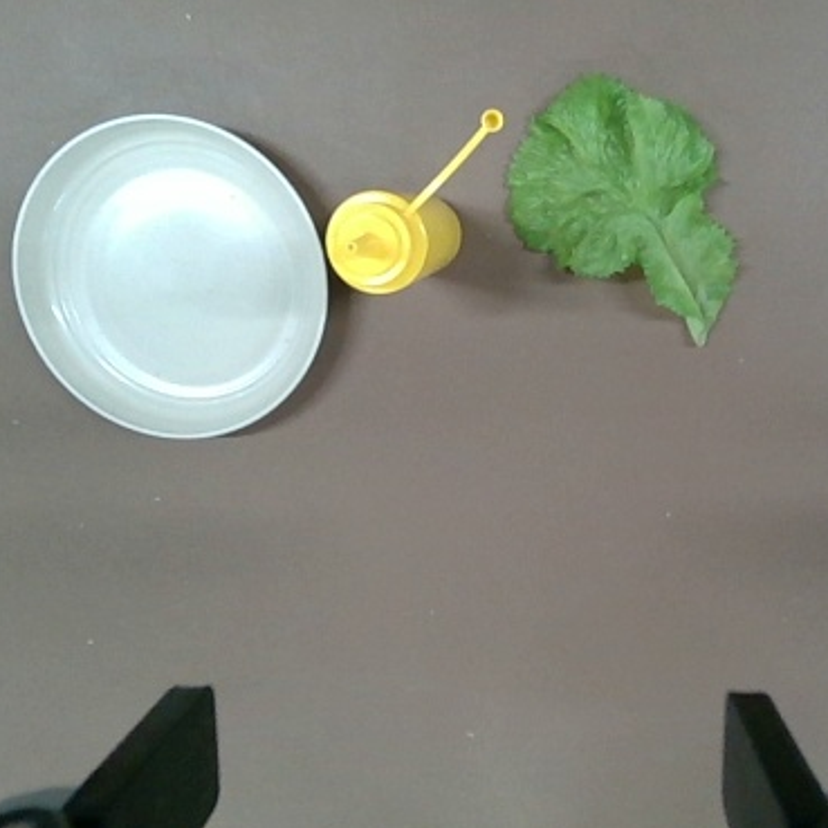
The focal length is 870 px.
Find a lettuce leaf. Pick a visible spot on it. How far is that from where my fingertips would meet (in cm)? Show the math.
Where the fingertips would meet: at (477, 712), depth ≈ 16.4 cm
Lettuce leaf: at (611, 169), depth ≈ 50.9 cm
Ahead = object depth - fingertip depth = 50.9 - 16.4 = 34.5 cm
Right of the fingertips ≈ 5.6 cm
Down from the fingertips ≈ -19.3 cm
Distance = √(ahead² + right² + down²) = √(34.5² + 5.6² + (-19.3)²) = 39.9 cm
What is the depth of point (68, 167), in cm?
52.6
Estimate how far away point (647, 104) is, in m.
0.499
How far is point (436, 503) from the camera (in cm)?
57.6
